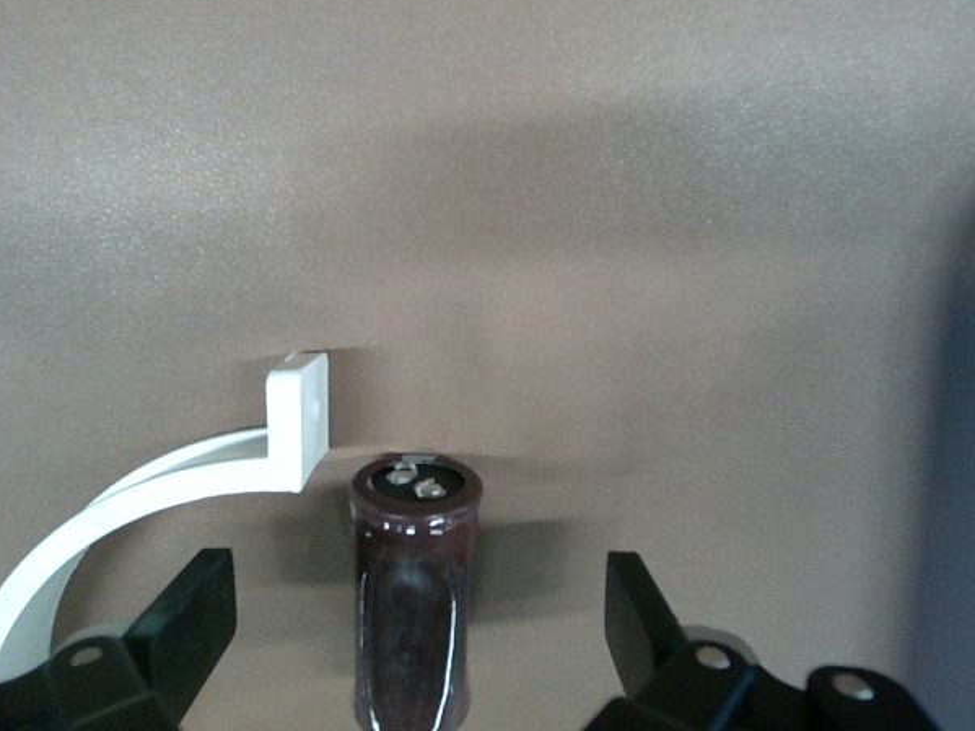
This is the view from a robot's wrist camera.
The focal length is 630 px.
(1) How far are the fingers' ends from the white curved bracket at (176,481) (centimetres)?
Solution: It measures 6.8 cm.
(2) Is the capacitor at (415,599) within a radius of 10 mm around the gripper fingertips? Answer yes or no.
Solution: no
